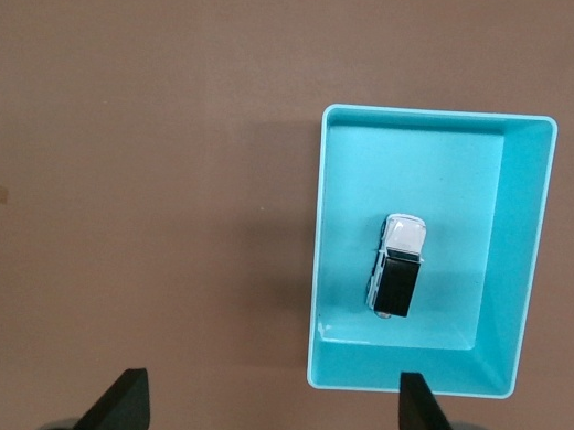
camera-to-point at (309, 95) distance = 532 mm
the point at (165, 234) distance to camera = 574 mm
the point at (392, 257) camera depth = 503 mm
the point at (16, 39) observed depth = 545 mm
